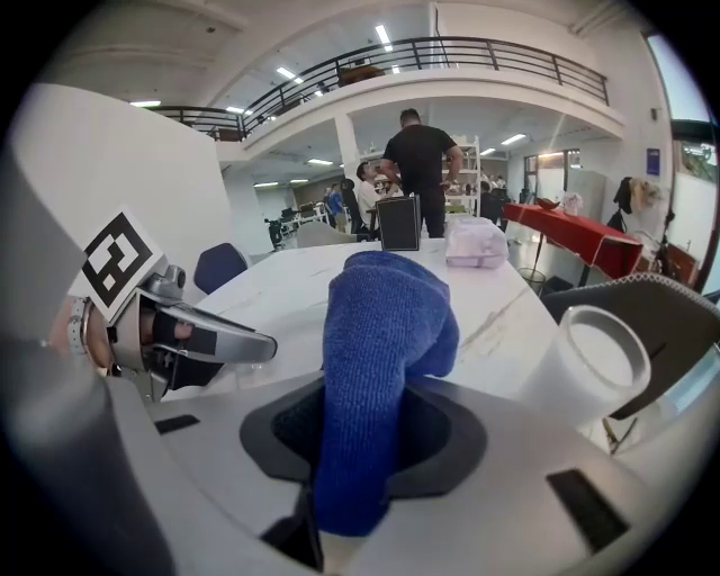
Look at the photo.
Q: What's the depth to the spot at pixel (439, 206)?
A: 1.31 m
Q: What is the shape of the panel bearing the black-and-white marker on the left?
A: The panel bearing the marker is square.
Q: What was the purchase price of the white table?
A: The photo does not show what the white table cost, so I cannot tell.
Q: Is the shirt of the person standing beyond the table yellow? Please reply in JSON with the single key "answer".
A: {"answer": "no"}
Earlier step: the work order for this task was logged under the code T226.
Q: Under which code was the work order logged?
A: Code T226
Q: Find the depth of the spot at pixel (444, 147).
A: 1.02 m
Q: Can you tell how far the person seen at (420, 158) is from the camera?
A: 1.10 m
